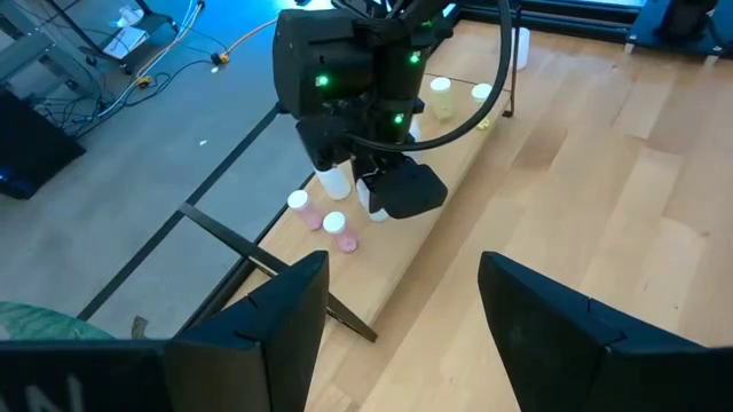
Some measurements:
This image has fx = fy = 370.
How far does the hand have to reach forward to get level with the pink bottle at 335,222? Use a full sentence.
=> The forward offset of the pink bottle at 335,222 from the gripper's fingertips along the gripper's pointing direction is 301 millimeters.
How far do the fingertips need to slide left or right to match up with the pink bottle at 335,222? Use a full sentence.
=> To line the gripper up with the pink bottle at 335,222, it needs to move 52 millimeters left.
